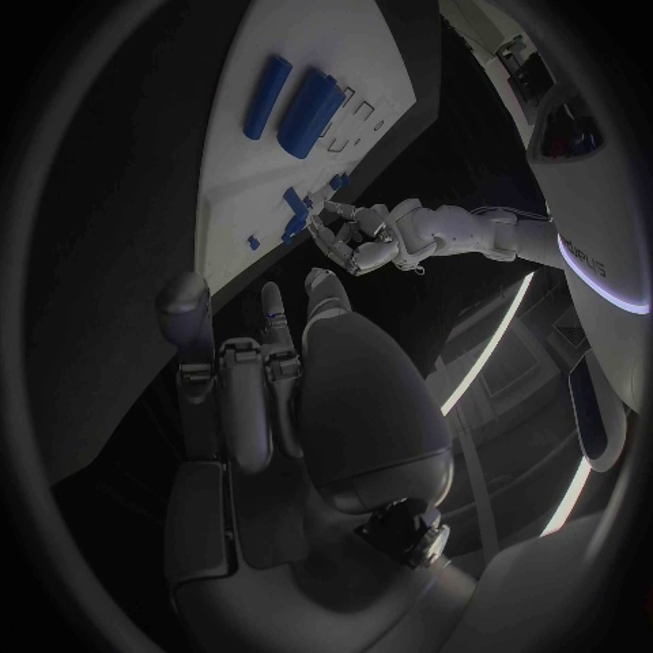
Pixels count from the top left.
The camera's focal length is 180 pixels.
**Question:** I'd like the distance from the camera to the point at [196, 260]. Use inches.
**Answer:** 7.3 inches.

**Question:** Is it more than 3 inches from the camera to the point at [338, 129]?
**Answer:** Yes.

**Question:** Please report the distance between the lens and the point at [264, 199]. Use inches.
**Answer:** 7.6 inches.

